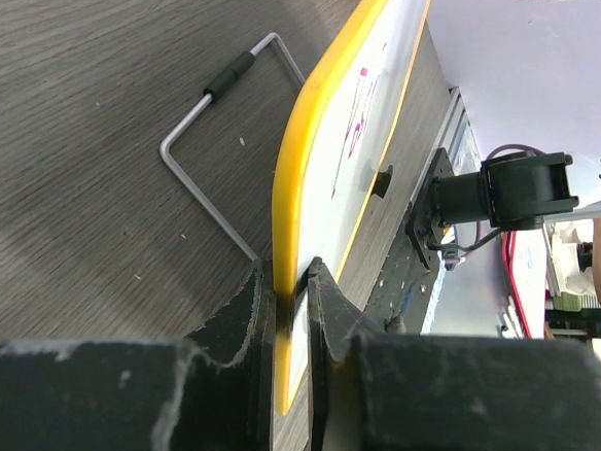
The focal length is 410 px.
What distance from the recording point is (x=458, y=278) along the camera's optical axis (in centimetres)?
59.1

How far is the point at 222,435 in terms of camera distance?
0.05 m

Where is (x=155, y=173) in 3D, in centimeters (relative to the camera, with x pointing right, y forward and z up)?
(-7.6, 21.2, 2.7)

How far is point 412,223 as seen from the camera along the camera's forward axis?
0.46m

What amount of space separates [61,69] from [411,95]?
451mm

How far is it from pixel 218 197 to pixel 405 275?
270 mm

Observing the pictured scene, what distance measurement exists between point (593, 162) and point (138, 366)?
1.694 ft

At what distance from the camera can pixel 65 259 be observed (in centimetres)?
17.1

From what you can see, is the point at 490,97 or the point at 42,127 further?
the point at 490,97

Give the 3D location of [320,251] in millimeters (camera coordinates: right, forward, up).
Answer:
(8, 156, -10)

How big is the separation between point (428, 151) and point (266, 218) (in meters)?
0.36

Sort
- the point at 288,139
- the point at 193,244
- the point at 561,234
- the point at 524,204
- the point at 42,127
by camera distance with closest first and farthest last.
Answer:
the point at 288,139, the point at 42,127, the point at 193,244, the point at 524,204, the point at 561,234

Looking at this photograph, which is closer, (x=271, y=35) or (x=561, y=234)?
(x=271, y=35)

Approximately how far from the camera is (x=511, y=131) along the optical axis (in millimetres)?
728

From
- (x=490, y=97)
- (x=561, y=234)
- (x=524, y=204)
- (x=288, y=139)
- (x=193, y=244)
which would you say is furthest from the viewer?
(x=561, y=234)

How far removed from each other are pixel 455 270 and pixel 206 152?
460 millimetres

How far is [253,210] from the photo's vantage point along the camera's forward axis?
0.27 m

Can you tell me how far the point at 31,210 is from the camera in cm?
16.3

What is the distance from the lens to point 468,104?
0.73m

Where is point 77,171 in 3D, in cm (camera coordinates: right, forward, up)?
(-10.0, 18.0, 2.4)

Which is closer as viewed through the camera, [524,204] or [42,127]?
[42,127]

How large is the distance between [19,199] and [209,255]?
0.10 meters

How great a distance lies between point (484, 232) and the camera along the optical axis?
69.5 centimetres
